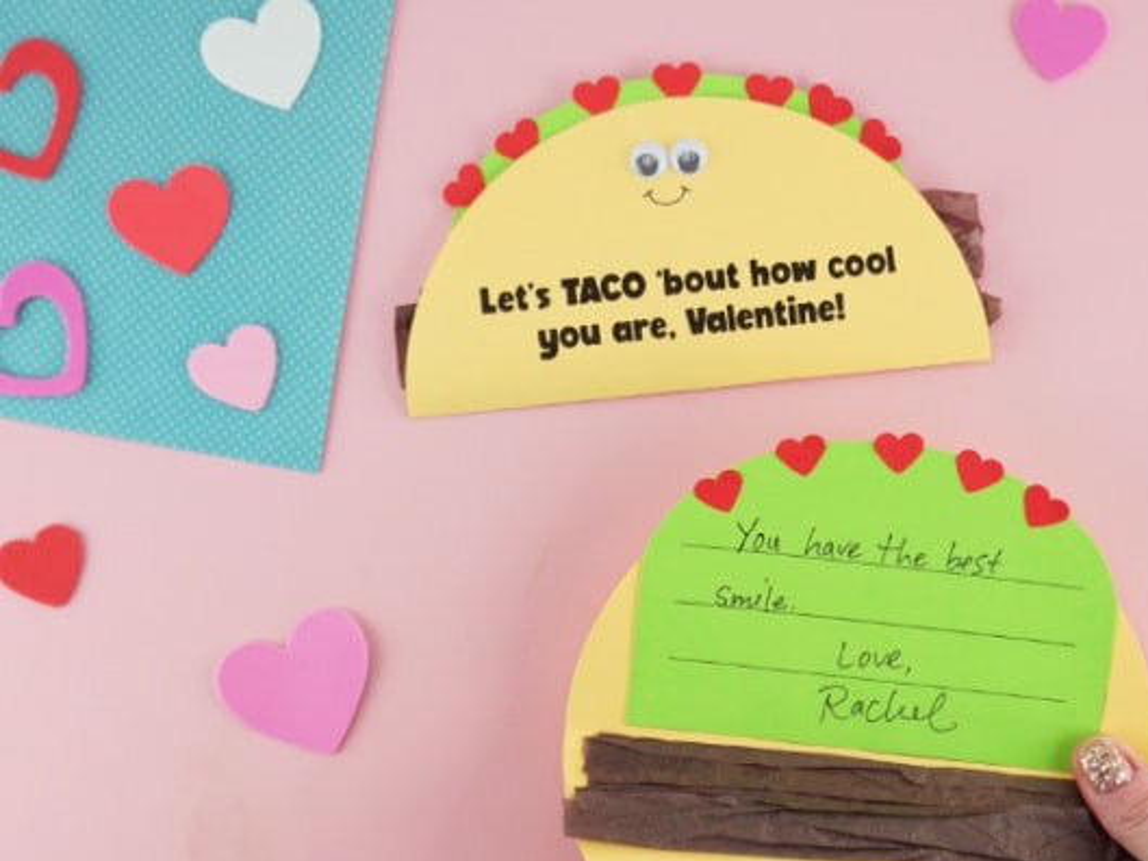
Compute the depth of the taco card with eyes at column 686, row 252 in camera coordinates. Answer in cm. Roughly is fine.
It's roughly 53 cm from the lens.
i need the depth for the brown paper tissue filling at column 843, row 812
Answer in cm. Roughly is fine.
Roughly 51 cm.
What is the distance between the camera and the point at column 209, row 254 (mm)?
Its depth is about 537 mm.
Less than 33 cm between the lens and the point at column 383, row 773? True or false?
False
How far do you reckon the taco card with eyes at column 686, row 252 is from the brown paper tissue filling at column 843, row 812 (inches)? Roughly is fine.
It's about 6 in.
